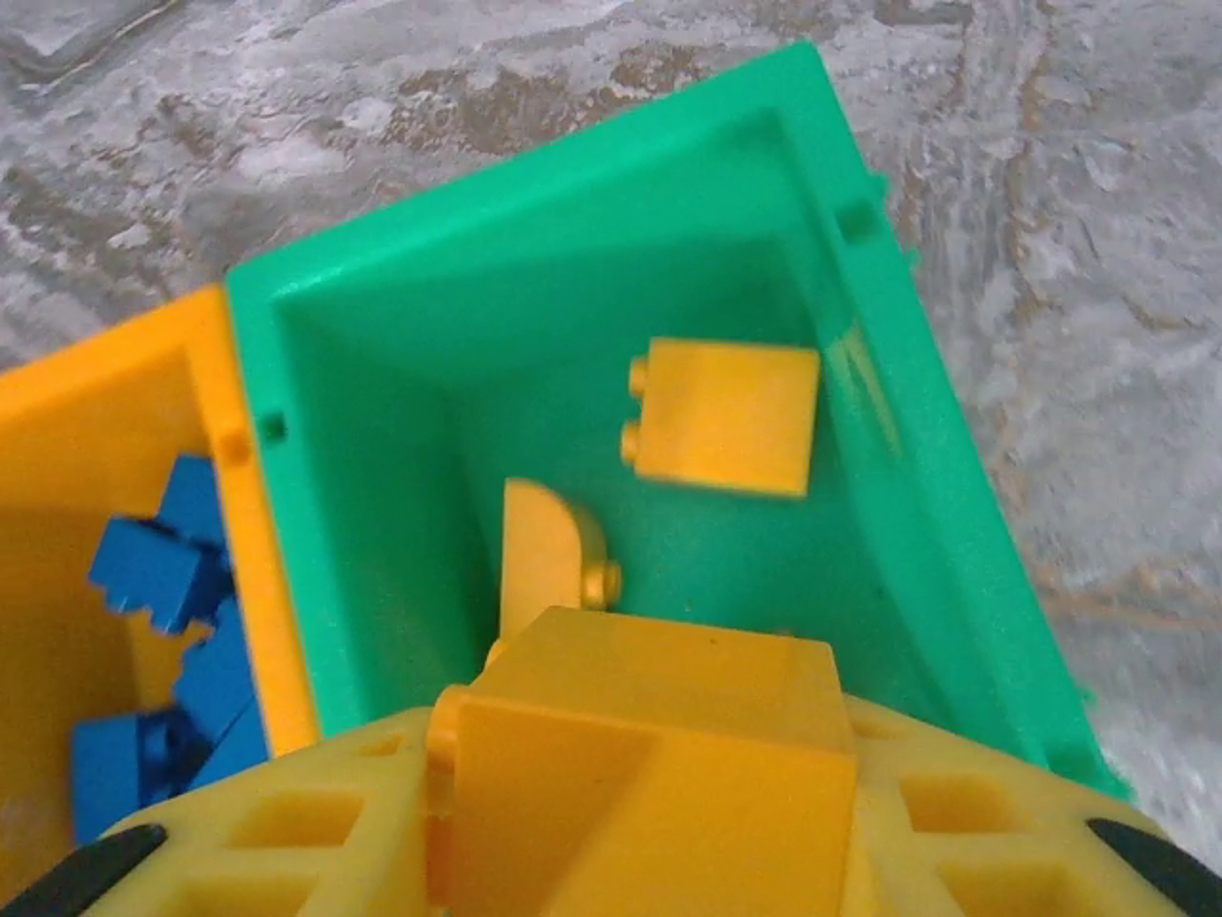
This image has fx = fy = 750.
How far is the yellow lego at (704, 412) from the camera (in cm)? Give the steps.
True span ≈ 3.9 cm
Endpoints: (642, 406), (815, 424)
Span in the image = √((815 − 642)² + (424 − 406)²) = 174 px
Depth = focal length × true span / span in the image = 750 × 3.9 / 174 = 16.8 cm
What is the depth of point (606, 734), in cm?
6.1
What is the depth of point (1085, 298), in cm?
18.6
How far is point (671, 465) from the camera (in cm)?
16.9
